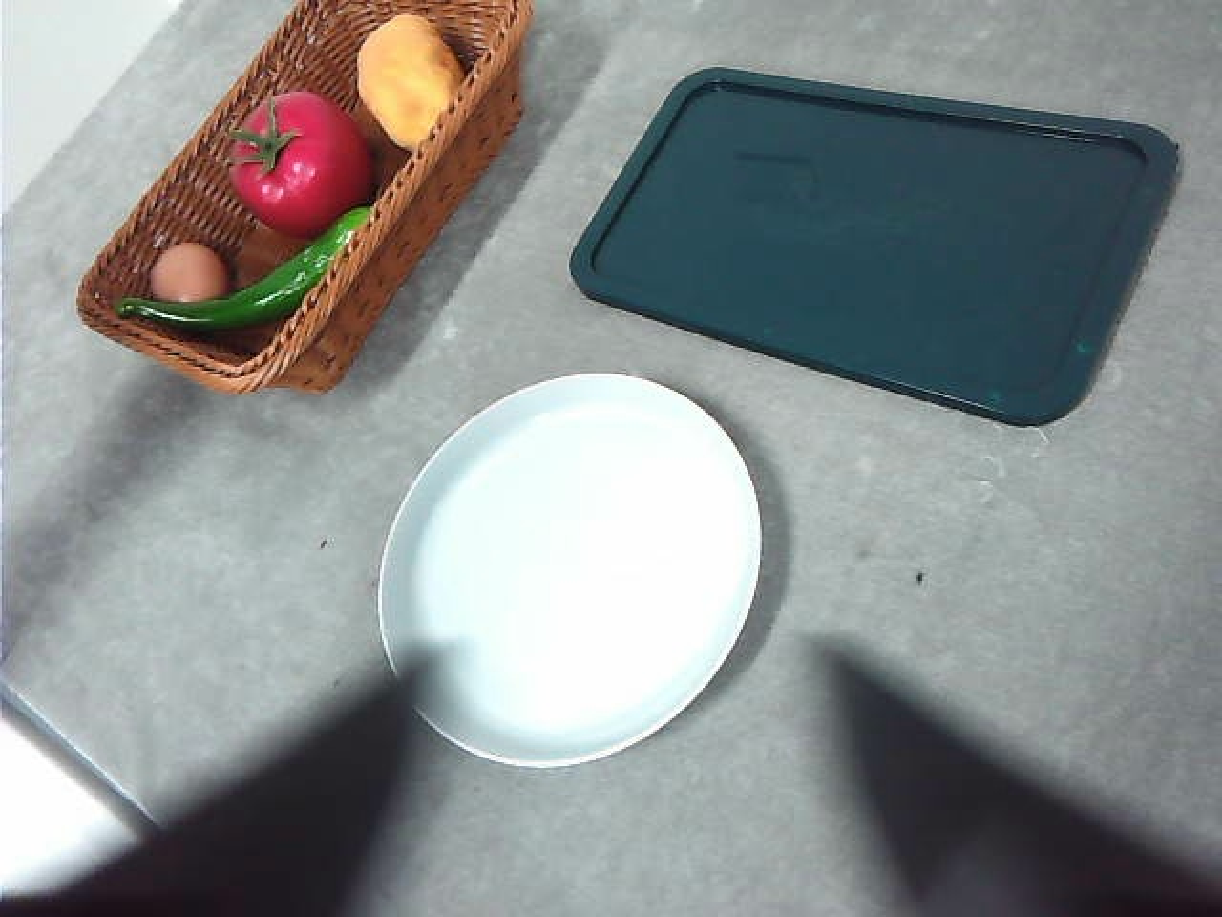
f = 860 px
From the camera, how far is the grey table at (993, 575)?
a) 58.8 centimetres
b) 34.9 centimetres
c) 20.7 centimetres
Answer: b
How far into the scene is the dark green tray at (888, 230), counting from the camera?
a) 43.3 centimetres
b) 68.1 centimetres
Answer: a
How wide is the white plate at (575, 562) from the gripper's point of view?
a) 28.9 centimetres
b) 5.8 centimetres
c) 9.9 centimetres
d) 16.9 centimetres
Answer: d
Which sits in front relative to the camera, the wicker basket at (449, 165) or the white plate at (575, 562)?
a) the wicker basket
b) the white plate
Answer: b
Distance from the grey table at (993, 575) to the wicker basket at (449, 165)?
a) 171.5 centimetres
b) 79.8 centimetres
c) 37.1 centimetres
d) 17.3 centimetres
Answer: c
